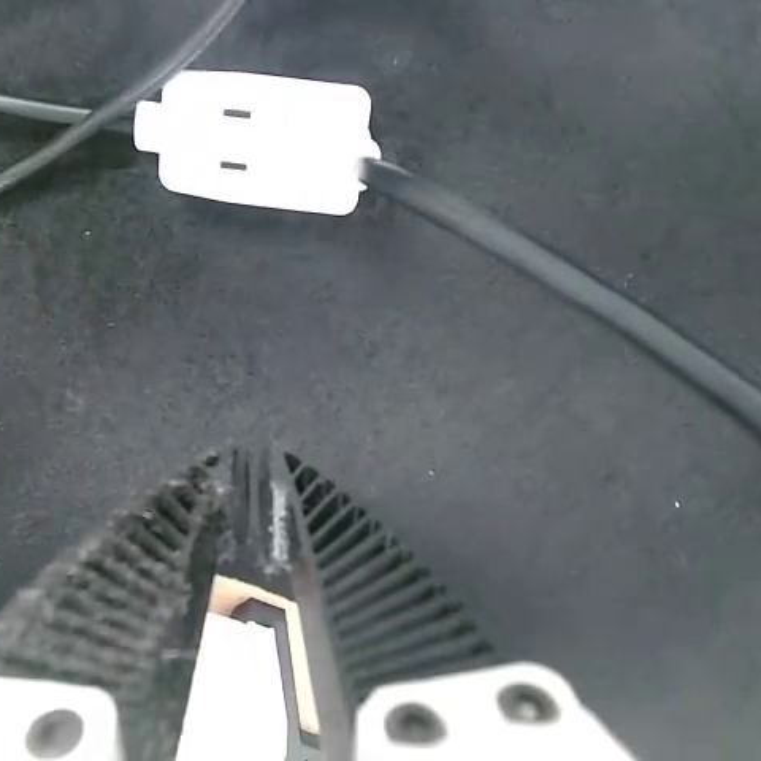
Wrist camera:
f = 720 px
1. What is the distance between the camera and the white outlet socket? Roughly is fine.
approximately 167 mm
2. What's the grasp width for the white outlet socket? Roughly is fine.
approximately 30 mm
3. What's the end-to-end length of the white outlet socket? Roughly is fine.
approximately 61 mm
